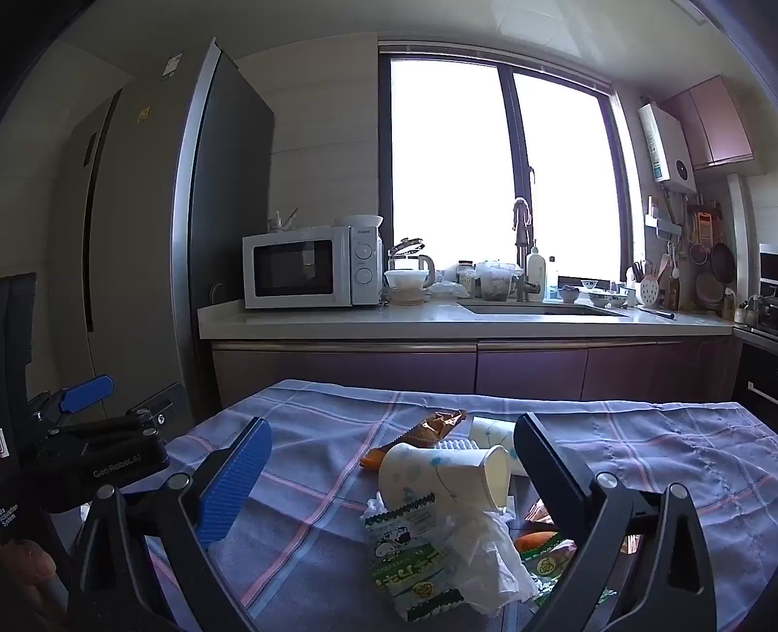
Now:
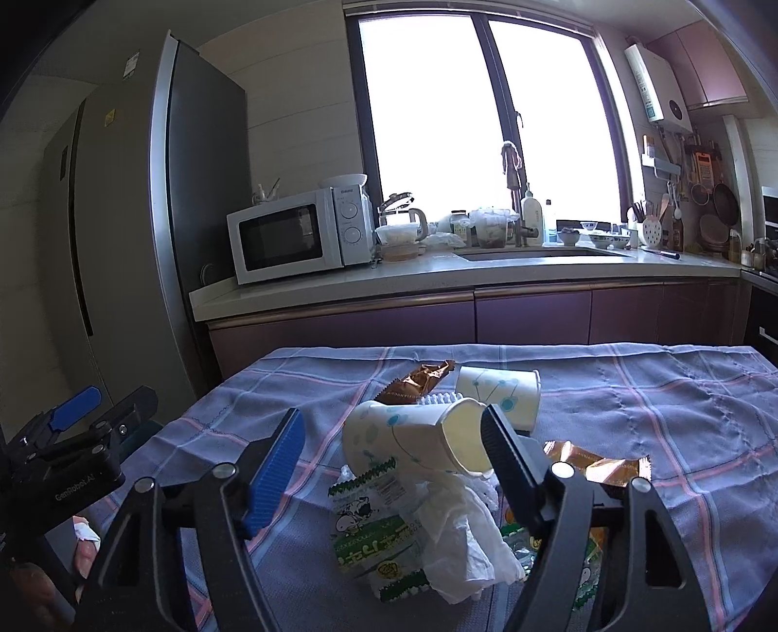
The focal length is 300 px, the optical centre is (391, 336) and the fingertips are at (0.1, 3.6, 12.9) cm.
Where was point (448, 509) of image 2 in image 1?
[477, 537]
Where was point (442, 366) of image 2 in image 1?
[455, 415]
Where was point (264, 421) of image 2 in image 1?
[278, 450]
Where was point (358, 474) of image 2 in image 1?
[393, 508]
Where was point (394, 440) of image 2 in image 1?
[437, 479]
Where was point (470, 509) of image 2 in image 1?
[495, 537]
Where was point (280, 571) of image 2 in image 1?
[302, 595]
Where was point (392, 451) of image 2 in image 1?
[433, 488]
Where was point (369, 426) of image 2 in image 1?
[410, 465]
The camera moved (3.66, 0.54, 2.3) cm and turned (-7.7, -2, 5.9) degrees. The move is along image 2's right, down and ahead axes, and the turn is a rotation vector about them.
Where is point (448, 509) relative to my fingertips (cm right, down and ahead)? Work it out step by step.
Same point in image 1: (477, 537)
Lens distortion: too large to triangulate
Estimated depth ≈ 12.1 cm
Right of the camera ≈ 2.6 cm
Down from the camera ≈ 8.1 cm
From the fingertips = (right, down, depth) - fingertips = (2.6, 8.1, 12.1) - (0.1, 3.6, 12.9) = (2.5, 4.5, -0.8) cm
Between the fingers? no
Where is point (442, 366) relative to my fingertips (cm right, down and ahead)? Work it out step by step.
Same point in image 1: (455, 415)
Lens distortion: too large to triangulate
Estimated depth ≈ 30.3 cm
Right of the camera = (x - centre x) · depth / focal length = (442 - 391) · 30.3 / 300 = 5.2 cm
Down from the camera = (y - centre y) · depth / focal length = (366 - 336) · 30.3 / 300 = 3.0 cm
From the fingertips = (right, down, depth) - fingertips = (5.2, 3.0, 30.3) - (0.1, 3.6, 12.9) = (5.1, -0.6, 17.4) cm
Between the fingers? no
